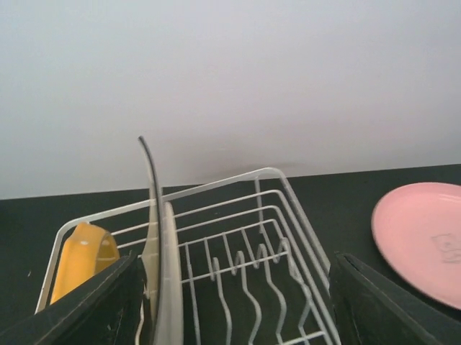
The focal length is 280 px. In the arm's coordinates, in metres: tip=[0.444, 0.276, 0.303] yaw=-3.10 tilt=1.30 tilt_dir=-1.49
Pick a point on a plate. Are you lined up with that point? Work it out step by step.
Plate: pixel (416, 217)
Where the gripper would land if it went straight down: below the image
Offset right in the image ≈ 0.238 m
Offset up in the image ≈ 0.225 m
Image right, in the arm's axes = (cos(yaw), sin(yaw)) = (cos(-3.10), sin(-3.10)) = (-0.999, -0.042)
Image up, in the arm's axes = (-sin(yaw), cos(yaw)) = (0.042, -0.999)
Move = offset right × image right + offset up × image up = 0.238 × (-0.999, -0.042) + 0.225 × (0.042, -0.999) = (-0.228, -0.235) m
New position = tip + move = (0.444, 0.276) + (-0.228, -0.235) = (0.216, 0.041) m
Distance to move = √((-0.228)² + (-0.235)²) = 0.327 m
Lined up (within 0.02 m)? 0.327 ≥ 0.02, so no
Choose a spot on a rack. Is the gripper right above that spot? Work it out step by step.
Rack: pixel (272, 303)
Where the gripper would land if it went straight down: below the image
Offset right in the image ≈ 0.009 m
Offset up in the image ≈ 0.113 m
Image right, in the arm's axes = (cos(yaw), sin(yaw)) = (cos(-3.10), sin(-3.10)) = (-0.999, -0.042)
Image up, in the arm's axes = (-sin(yaw), cos(yaw)) = (0.042, -0.999)
Move = offset right × image right + offset up × image up = 0.009 × (-0.999, -0.042) + 0.113 × (0.042, -0.999) = (-0.004, -0.113) m
New position = tip + move = (0.444, 0.276) + (-0.004, -0.113) = (0.440, 0.163) m
Distance to move = √((-0.004)² + (-0.113)²) = 0.113 m
Lined up (within 0.02 m)? 0.113 ≥ 0.02, so no
